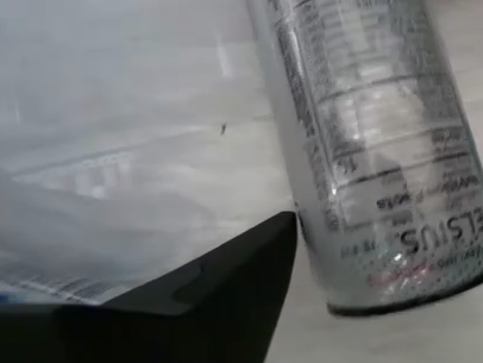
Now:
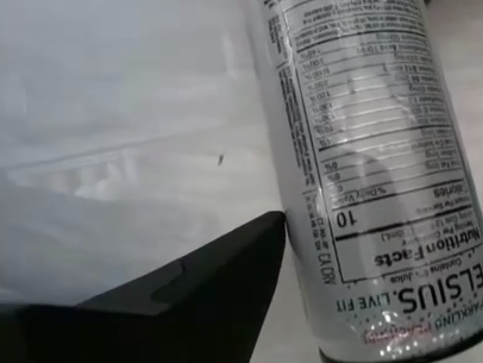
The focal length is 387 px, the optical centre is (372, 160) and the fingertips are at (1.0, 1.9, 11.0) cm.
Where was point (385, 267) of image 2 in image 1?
[386, 211]
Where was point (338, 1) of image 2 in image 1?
out of view
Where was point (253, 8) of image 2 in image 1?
out of view
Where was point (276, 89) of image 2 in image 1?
[275, 50]
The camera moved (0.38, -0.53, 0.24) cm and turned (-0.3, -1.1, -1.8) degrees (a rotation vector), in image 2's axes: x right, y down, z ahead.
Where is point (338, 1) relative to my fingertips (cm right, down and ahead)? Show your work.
In image 1: out of view, so can't triangulate
Depth by eye ≈ 9.6 cm
Right of the camera = (x − centre x) × depth ÷ focal length = (338 − 372) × 9.6 ÷ 387 = -0.8 cm
Down from the camera = (y − centre y) × depth ÷ focal length = (1 − 160) × 9.6 ÷ 387 = -3.9 cm
Offset = (right, down, depth) − fingertips = (-0.8, -3.9, 9.6) − (1.0, 1.9, 11.0) = (-1.8, -5.8, -1.4) cm
Would the fingertips close on that exact spot? no
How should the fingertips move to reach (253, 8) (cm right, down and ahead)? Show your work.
In image 1: out of view, so can't triangulate
Depth by eye ≈ 10.3 cm
Right of the camera = (x − centre x) × depth ÷ focal length = (253 − 372) × 10.3 ÷ 387 = -3.2 cm
Down from the camera = (y − centre y) × depth ÷ focal length = (8 − 160) × 10.3 ÷ 387 = -4.0 cm
Offset = (right, down, depth) − fingertips = (-3.2, -4.0, 10.3) − (1.0, 1.9, 11.0) = (-4.2, -5.9, -0.7) cm
Would the fingertips close on that exact spot? no
